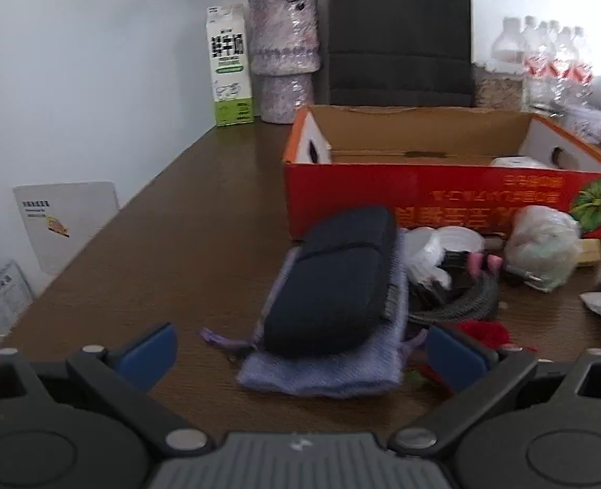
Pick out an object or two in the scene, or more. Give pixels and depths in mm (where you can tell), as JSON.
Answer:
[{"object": "dark pouch", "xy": [333, 282], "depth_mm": 229}, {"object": "purple knit cloth", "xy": [322, 371], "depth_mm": 200}, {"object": "milk carton", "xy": [230, 74], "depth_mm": 680}, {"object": "black paper bag", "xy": [399, 29], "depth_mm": 590}, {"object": "red cardboard box", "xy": [454, 197], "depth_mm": 304}, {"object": "coiled cable", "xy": [459, 303]}]

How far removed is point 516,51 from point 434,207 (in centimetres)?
58.4

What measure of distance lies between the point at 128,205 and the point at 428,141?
15.81 inches

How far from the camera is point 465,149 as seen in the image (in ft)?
1.66

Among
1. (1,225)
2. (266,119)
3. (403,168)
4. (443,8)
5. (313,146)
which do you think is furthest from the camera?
(1,225)

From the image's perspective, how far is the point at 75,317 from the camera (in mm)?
270

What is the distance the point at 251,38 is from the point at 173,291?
1.765 ft

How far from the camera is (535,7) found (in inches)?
23.40

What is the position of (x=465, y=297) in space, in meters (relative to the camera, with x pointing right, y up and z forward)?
(0.106, -0.035, 0.235)

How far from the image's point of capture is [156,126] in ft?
2.81

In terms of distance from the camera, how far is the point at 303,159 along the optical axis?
36.2 cm

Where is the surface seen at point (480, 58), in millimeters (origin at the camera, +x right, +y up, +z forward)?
(375, 382, 684)

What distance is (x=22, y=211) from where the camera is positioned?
3.439 ft

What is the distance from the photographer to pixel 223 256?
334mm

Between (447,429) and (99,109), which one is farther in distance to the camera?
(99,109)

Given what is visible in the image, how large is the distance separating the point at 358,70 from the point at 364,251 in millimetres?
505

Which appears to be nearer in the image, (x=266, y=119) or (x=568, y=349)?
(x=568, y=349)

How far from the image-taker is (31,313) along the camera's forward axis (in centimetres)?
27.3
